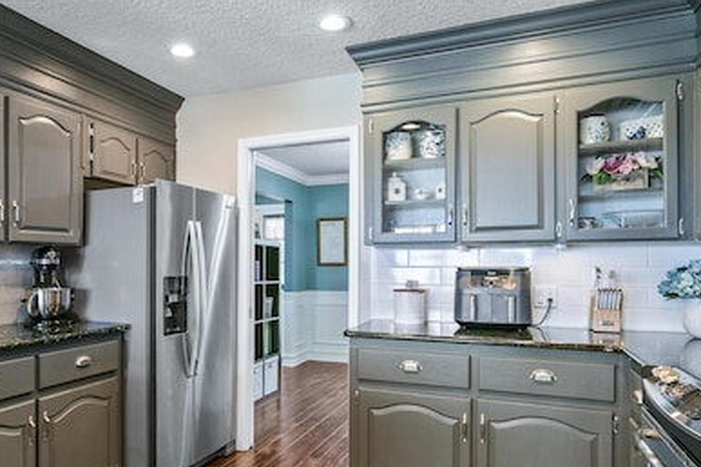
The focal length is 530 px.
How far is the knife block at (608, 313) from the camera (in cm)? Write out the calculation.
Opposite edges: (606, 287), (606, 333)
True size: about 22.9 cm
Size in the image = 333 - 287 = 46 px
Depth = focal length * true size / size in the image = 530 * 22.9 / 46 = 263.8 cm
